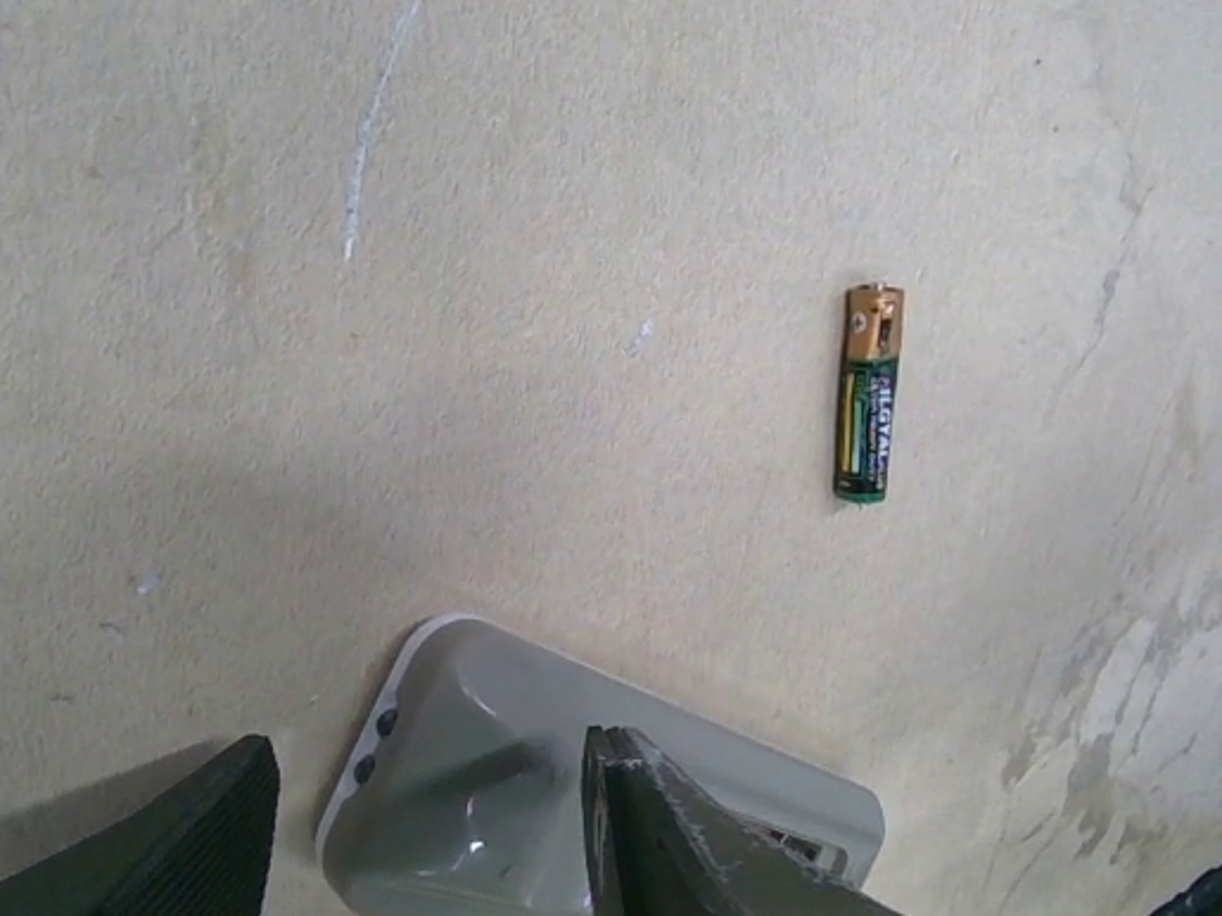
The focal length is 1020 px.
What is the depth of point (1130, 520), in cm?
28.8
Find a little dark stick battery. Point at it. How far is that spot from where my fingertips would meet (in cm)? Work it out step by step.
Where the fingertips would meet: at (442, 746), depth ≈ 14.8 cm
Little dark stick battery: at (869, 373), depth ≈ 19.8 cm
Ahead = object depth - fingertip depth = 19.8 - 14.8 = 5.0 cm
Right of the fingertips ≈ 8.1 cm
Down from the fingertips ≈ -6.4 cm
Straight-line distance = sqrt(ahead^2 + right^2 + down^2) = sqrt(5.0^2 + 8.1^2 + (-6.4)^2) = 11.5 cm
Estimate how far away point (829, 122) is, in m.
0.185
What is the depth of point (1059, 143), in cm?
22.4
